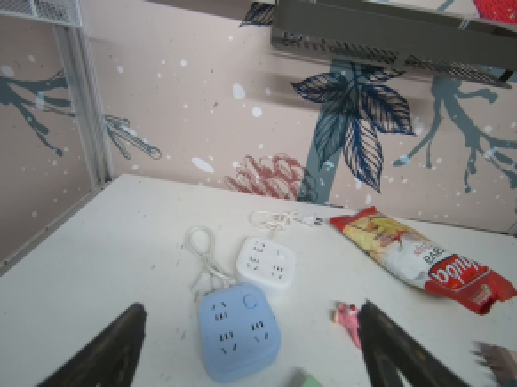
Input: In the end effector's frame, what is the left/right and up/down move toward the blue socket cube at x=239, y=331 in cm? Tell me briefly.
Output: The offset is 1.2 cm left and 18.7 cm down.
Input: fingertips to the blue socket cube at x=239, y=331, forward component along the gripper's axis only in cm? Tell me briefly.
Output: Approximately 10.9 cm.
